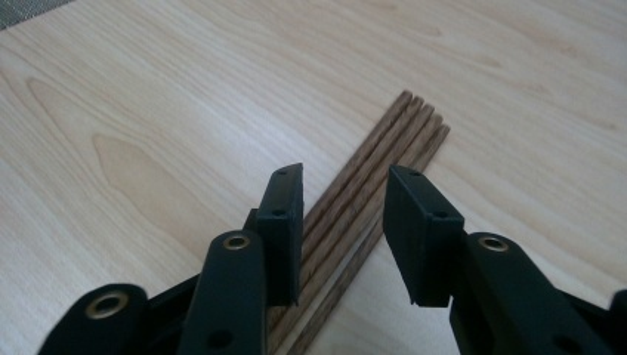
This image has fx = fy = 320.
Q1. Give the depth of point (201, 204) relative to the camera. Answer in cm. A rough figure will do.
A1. Approximately 16 centimeters

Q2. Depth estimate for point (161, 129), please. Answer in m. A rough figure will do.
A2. Approximately 0.18 meters

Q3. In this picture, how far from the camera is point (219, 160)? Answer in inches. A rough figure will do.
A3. Approximately 7 inches

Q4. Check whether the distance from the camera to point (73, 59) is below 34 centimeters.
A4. Yes

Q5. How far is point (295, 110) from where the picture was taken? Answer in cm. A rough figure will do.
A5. Approximately 19 centimeters

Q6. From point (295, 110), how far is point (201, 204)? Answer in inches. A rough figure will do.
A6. Approximately 3 inches

